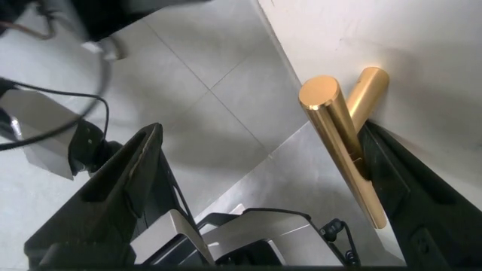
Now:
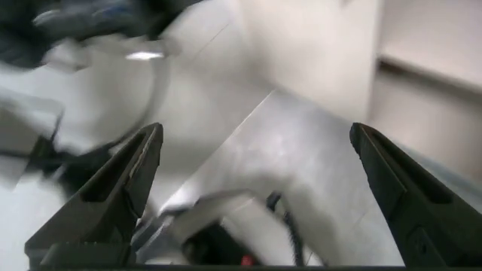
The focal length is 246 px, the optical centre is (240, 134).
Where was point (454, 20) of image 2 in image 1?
out of view
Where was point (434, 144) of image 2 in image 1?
out of view
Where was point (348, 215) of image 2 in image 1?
out of view
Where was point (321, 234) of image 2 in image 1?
out of view
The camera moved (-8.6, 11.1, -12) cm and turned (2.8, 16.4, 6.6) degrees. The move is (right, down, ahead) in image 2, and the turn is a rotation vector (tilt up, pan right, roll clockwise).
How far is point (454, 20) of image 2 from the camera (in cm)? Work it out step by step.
In image 1: out of view, so can't triangulate
Estimated depth: about 46.9 cm
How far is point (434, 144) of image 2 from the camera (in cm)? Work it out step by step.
In image 1: out of view, so can't triangulate
Estimated depth: about 63.2 cm
